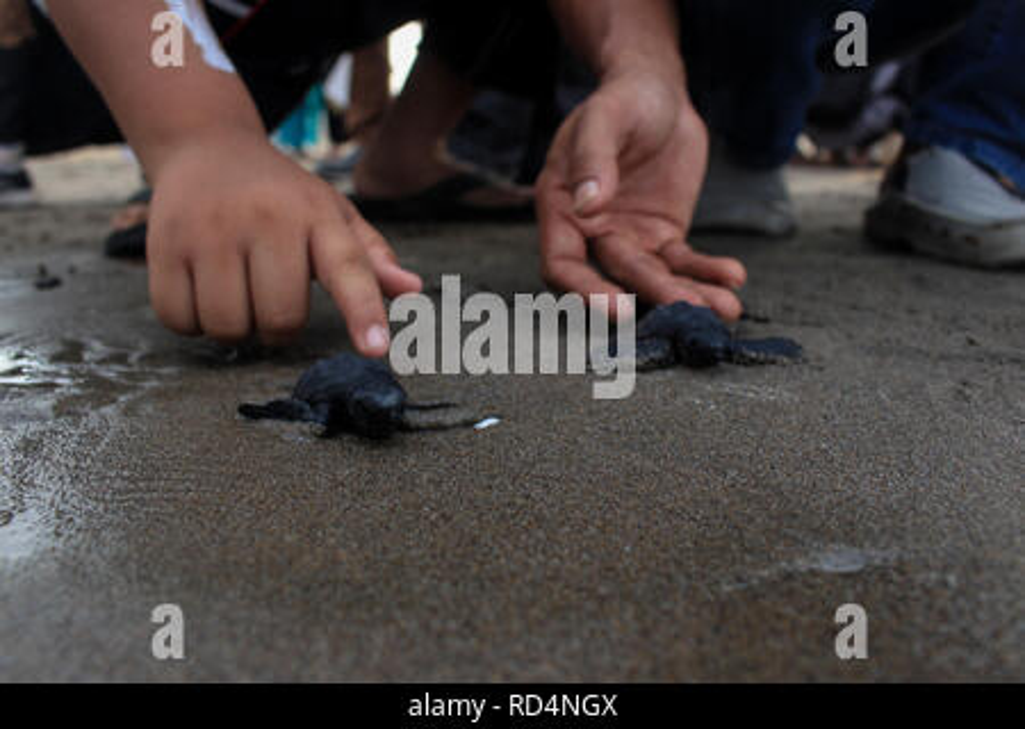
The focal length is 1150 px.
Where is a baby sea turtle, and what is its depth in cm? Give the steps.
Pixel: (358, 402)
Opposite edges: (242, 406), (477, 418)
Size in pixels = sqrt((477 - 242)^2 + (418 - 406)^2) = 235 px
Real size ≈ 7.5 cm
Distance = focal length * real size / size in pixels = 1150 * 7.5 / 235 = 36.7 cm
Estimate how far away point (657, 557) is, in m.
0.301
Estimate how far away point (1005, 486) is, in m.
0.328
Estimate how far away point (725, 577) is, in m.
0.294
